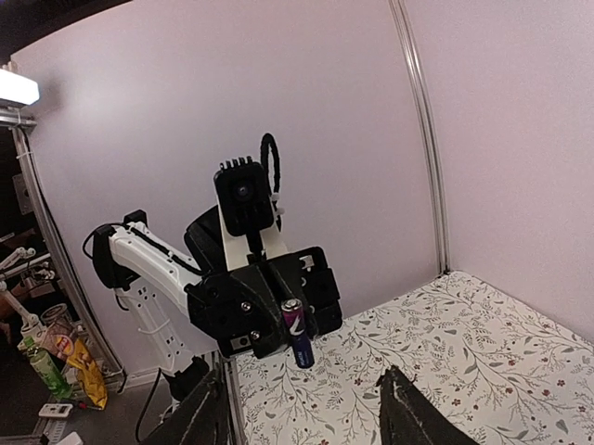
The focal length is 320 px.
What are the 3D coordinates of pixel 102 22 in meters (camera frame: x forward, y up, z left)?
(0.549, 0.469, 0.465)

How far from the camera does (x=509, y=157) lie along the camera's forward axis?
0.598 metres

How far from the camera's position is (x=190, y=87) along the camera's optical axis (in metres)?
0.649

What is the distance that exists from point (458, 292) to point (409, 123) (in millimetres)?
487

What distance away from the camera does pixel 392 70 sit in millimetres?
774

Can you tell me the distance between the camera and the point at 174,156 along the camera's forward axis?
0.675m

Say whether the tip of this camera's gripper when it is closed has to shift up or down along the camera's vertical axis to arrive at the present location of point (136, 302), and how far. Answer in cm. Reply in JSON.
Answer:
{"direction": "down", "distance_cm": 8.7}

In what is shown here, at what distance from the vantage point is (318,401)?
1.846 feet

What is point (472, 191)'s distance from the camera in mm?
746

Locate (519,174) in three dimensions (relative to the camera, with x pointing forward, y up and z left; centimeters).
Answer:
(58.4, 10.2, -49.1)

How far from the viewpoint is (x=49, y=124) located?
0.565 m

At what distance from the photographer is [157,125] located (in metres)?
0.648

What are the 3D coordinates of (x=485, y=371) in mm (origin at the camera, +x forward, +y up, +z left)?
(501, -297, -369)

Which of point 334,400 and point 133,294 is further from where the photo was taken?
point 334,400

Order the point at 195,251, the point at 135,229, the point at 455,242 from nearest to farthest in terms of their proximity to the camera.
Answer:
the point at 195,251 < the point at 135,229 < the point at 455,242

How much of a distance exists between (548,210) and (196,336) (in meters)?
0.908

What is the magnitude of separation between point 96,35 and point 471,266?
3.835 feet

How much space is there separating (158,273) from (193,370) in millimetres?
294

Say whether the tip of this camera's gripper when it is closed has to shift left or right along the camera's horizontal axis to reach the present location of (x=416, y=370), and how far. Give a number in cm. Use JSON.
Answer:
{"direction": "right", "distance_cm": 24.1}

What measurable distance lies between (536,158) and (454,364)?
461mm

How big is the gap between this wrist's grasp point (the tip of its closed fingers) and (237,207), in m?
0.148

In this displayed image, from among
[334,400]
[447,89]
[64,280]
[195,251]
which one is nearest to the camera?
[195,251]

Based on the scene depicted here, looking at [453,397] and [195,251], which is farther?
[453,397]

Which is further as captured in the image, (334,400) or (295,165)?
(295,165)

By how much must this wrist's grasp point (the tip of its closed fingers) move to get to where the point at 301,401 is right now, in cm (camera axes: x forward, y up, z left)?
(47.8, -31.6, -0.4)

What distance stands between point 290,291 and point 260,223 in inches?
2.69

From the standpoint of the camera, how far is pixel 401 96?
79.9 cm
